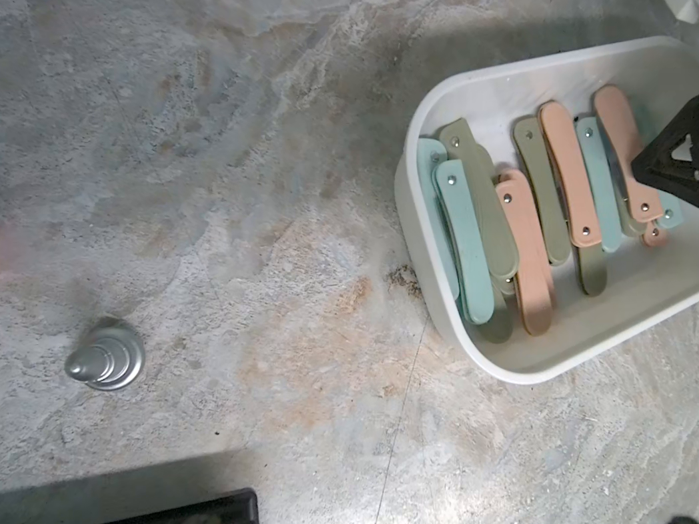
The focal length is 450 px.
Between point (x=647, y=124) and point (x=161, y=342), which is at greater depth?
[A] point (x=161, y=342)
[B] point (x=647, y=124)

[B] point (x=647, y=124)

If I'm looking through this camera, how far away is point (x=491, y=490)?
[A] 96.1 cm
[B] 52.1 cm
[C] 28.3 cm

[C] 28.3 cm

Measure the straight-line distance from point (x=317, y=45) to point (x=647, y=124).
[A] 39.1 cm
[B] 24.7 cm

[B] 24.7 cm

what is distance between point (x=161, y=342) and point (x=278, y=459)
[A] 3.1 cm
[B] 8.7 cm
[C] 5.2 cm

[B] 8.7 cm

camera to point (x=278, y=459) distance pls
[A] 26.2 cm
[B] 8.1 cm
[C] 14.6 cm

[A] 26.2 cm

